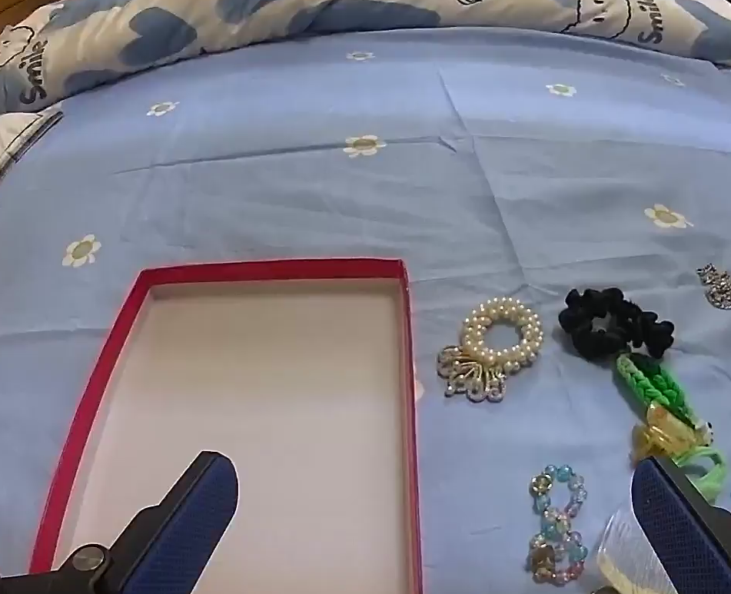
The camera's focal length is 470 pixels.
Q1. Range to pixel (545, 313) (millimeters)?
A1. 333 mm

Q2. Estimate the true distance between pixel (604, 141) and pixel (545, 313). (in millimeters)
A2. 318 mm

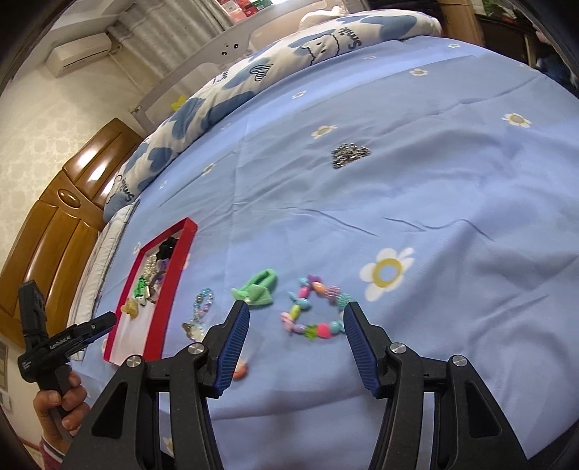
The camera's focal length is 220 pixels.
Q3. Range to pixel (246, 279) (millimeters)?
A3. 248 mm

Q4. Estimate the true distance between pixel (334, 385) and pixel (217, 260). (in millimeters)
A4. 230 mm

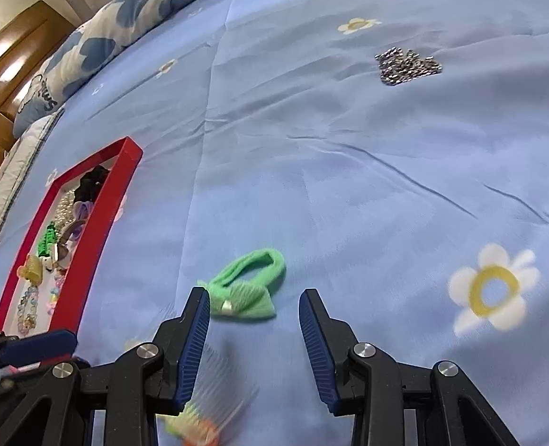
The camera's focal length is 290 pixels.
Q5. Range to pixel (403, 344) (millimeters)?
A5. 111 mm

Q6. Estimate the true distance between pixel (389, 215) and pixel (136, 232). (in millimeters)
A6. 204 mm

